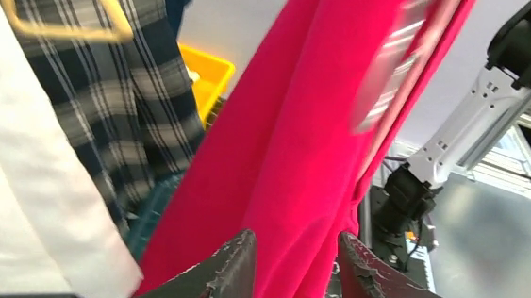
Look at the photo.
Query: which way to nudge the arm for the white garment @ [61, 243], left or right
Result: Left
Query: Robot self-check: advance 3.3 cm in gripper direction; still short of the white garment @ [61, 243]? (yes/no)
Result: Yes
